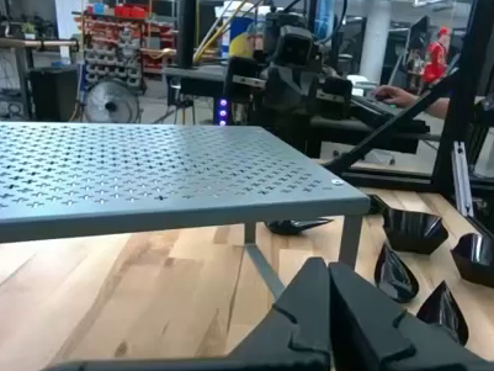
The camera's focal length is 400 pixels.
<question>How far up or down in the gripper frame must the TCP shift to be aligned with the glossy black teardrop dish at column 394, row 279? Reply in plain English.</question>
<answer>According to the wrist camera, the glossy black teardrop dish at column 394, row 279 sits relative to the claw's center line at 171 millimeters down.</answer>
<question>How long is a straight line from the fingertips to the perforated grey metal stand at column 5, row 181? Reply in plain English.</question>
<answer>The distance from the fingertips to the perforated grey metal stand at column 5, row 181 is 225 millimeters.</answer>
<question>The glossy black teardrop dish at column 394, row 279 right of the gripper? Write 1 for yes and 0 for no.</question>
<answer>1</answer>
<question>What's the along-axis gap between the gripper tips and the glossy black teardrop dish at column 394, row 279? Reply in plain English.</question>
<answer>Projected onto the approach axis, the distance from the fingertips to the glossy black teardrop dish at column 394, row 279 comes to 295 millimeters.</answer>
